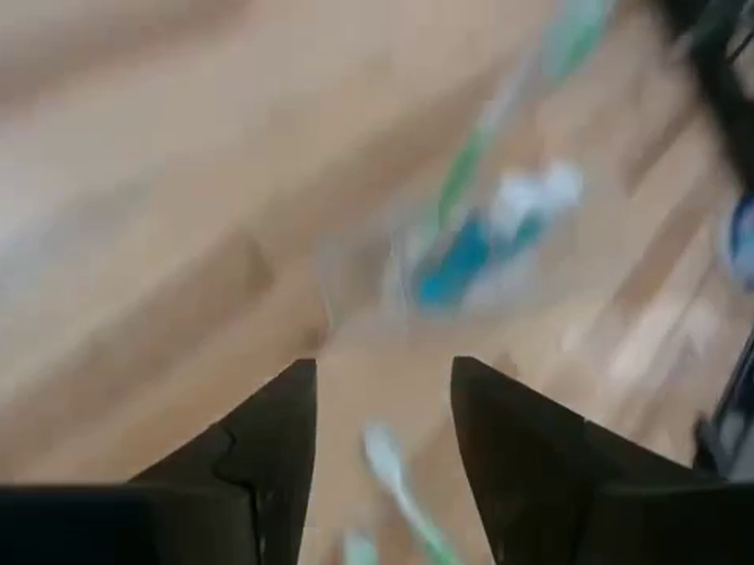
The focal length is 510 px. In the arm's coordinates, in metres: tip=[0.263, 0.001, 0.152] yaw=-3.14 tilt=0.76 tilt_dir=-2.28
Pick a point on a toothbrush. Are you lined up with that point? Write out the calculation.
Toothbrush: at (380, 441)
Spot straight below the gripper: (189, 384)
Error right in the picture ≈ 0.112 m
Error up in the picture ≈ -0.032 m
Picture right, in the arm's axes = (cos(yaw), sin(yaw)) = (cos(-3.14), sin(-3.14)) = (-1.000, -0.002)
Picture up, in the arm's axes = (-sin(yaw), cos(yaw)) = (0.002, -1.000)
Move = error right × picture right + error up × picture up = 0.112 × (-1.000, -0.002) + (-0.032) × (0.002, -1.000) = (-0.112, 0.032) m
Goal = tip + move = (0.263, 0.001) + (-0.112, 0.032) = (0.151, 0.033) m
Length of the move = √((-0.112)² + 0.032²) = 0.116 m
Lined up (within 0.02 m)? 0.116 ≥ 0.02, so no
